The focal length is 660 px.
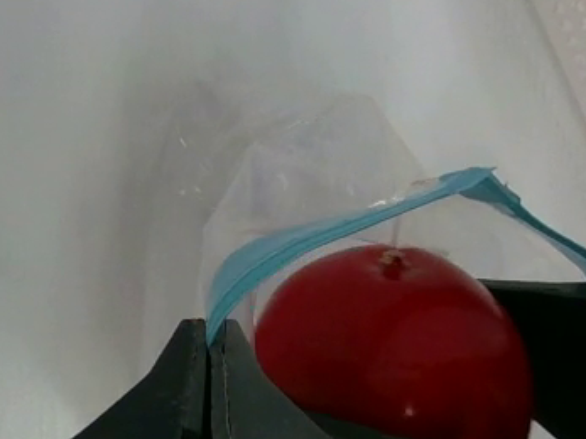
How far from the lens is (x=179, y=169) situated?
0.26 metres

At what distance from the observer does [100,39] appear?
0.24m

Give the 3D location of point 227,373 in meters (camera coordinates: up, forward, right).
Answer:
(-0.025, 0.105, -0.011)

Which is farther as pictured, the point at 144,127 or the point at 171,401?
the point at 144,127

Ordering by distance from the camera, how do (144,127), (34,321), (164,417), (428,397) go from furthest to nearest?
(144,127), (34,321), (428,397), (164,417)

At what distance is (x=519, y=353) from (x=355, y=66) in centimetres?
17.6

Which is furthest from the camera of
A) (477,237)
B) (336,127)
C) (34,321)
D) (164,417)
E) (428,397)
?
(477,237)

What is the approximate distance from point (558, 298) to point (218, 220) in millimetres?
131

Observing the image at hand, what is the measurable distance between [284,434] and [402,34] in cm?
27.3

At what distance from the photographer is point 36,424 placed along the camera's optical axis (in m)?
0.23

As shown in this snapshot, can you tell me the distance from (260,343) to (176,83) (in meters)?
0.13

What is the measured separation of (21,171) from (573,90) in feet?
1.02

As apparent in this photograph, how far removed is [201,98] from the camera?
26.2 centimetres

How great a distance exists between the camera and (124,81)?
0.795ft

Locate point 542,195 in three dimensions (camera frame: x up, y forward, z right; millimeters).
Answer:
(13, 392, 139)

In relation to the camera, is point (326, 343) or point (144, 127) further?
point (144, 127)

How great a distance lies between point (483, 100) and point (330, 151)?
0.11 m

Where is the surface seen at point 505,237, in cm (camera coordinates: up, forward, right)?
(-1.0, 38.4, 11.7)

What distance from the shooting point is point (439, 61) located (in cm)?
34.1

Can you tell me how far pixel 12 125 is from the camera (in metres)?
0.22

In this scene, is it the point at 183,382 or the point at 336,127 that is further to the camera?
the point at 336,127

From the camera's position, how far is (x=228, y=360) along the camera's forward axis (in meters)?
0.11

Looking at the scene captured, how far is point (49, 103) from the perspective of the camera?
0.741 ft
